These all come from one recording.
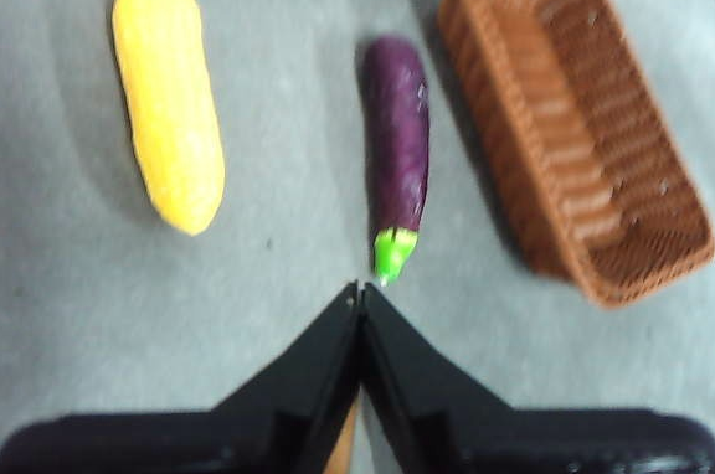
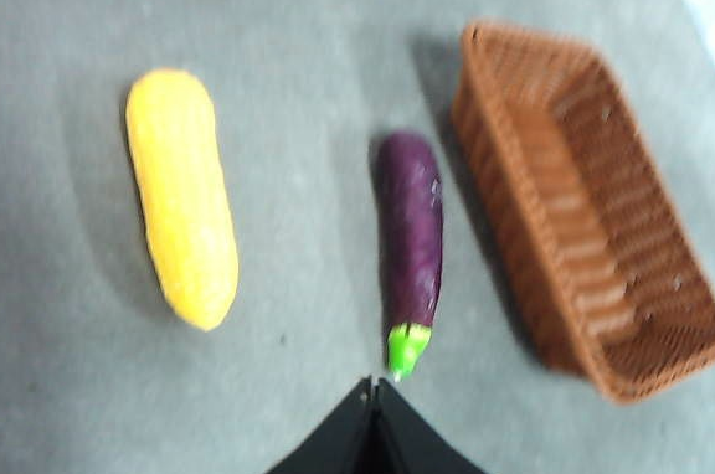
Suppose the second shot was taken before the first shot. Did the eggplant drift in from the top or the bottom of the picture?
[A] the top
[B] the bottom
B
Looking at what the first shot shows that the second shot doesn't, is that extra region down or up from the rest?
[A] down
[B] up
A
